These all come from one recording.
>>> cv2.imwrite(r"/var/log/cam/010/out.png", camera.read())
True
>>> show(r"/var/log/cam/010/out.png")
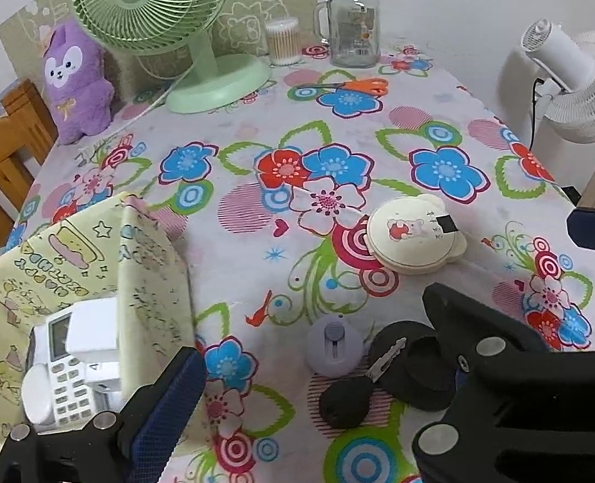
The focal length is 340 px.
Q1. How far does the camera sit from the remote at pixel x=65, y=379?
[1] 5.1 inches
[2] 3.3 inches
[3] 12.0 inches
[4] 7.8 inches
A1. [4] 7.8 inches

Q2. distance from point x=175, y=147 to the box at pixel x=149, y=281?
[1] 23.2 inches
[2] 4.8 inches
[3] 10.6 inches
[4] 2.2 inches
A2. [3] 10.6 inches

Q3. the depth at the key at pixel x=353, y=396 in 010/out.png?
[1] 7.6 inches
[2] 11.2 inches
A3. [1] 7.6 inches

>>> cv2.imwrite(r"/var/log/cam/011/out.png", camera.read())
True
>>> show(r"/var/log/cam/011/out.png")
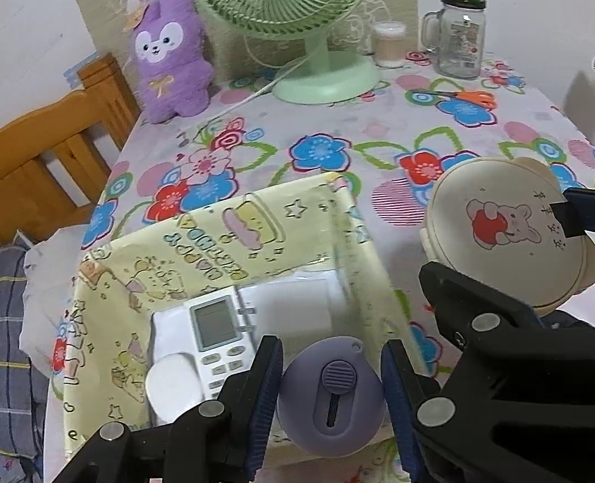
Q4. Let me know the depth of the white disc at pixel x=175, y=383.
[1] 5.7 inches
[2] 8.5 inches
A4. [2] 8.5 inches

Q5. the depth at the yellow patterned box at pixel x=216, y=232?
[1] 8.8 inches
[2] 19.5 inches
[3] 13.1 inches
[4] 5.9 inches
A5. [1] 8.8 inches

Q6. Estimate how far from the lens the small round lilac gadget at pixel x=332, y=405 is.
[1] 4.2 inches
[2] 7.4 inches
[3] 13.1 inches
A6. [1] 4.2 inches

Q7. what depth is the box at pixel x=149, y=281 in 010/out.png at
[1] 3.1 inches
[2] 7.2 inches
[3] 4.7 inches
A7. [2] 7.2 inches

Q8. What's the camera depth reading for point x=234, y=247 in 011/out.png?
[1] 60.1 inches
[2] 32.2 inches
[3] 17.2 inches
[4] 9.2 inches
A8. [4] 9.2 inches

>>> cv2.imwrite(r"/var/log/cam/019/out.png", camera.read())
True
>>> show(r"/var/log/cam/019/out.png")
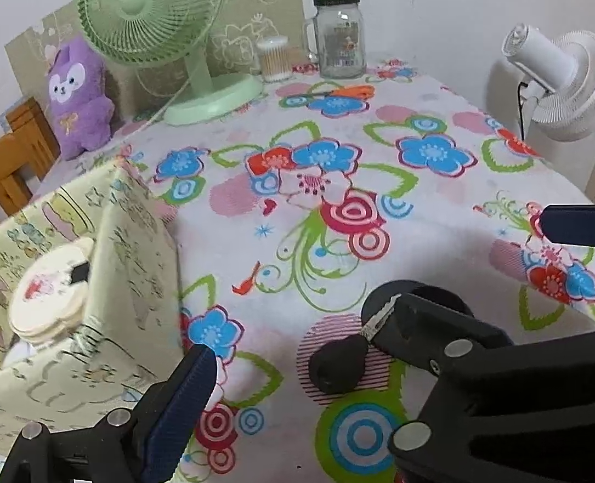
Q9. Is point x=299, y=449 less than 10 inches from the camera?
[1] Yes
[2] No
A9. [1] Yes

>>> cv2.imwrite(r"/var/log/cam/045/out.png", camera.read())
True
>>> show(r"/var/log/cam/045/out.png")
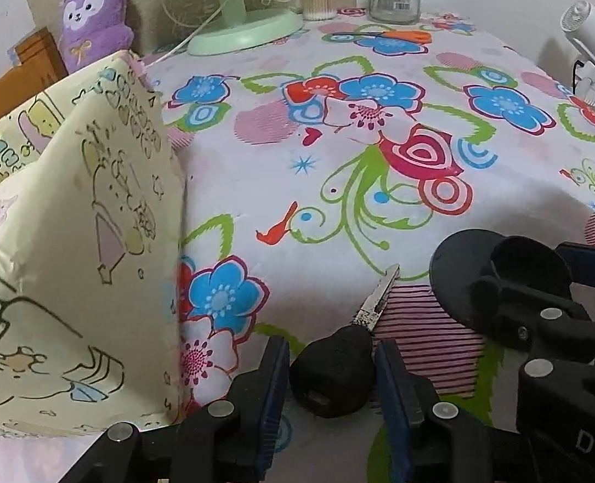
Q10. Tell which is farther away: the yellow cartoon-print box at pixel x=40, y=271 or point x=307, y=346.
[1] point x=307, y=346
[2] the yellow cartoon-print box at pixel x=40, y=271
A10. [1] point x=307, y=346

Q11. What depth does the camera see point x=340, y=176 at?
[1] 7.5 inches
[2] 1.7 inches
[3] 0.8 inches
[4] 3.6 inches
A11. [1] 7.5 inches

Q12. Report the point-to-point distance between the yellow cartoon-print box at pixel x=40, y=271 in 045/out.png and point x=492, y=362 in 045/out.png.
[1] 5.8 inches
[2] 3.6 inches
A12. [1] 5.8 inches

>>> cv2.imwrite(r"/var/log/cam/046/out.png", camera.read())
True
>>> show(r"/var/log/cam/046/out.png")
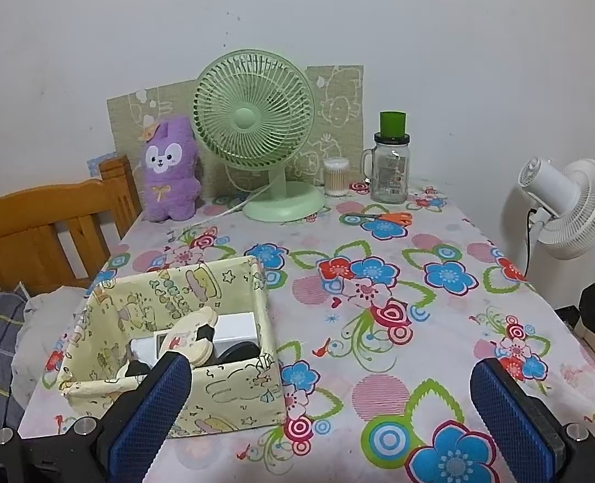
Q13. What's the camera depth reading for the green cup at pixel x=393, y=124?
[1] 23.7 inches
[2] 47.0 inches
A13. [1] 23.7 inches

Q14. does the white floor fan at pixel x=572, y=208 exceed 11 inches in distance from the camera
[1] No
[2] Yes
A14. [2] Yes

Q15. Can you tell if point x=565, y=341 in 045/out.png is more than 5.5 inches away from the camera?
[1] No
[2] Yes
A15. [1] No

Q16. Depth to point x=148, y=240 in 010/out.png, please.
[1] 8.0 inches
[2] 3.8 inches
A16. [1] 8.0 inches

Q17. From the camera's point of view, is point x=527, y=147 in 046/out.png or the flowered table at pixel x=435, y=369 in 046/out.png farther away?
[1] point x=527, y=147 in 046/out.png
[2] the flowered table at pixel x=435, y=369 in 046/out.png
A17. [1] point x=527, y=147 in 046/out.png

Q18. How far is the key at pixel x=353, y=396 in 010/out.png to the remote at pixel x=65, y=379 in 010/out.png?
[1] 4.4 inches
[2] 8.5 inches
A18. [2] 8.5 inches

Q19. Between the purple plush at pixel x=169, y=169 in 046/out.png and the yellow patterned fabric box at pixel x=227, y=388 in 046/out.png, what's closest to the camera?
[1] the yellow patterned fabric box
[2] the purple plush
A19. [1] the yellow patterned fabric box

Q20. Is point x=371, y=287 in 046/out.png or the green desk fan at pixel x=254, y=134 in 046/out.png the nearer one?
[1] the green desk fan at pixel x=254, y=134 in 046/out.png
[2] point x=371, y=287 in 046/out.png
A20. [2] point x=371, y=287 in 046/out.png

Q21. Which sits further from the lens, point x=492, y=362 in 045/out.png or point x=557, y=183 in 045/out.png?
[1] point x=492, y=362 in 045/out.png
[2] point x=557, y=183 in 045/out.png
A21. [2] point x=557, y=183 in 045/out.png

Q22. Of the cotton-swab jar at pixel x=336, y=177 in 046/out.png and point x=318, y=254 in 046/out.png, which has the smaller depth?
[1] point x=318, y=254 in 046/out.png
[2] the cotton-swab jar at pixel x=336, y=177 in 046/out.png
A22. [1] point x=318, y=254 in 046/out.png

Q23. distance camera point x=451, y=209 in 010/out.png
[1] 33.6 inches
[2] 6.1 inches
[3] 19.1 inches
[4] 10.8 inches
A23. [4] 10.8 inches

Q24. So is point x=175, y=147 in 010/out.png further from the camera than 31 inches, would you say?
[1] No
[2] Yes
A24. [1] No

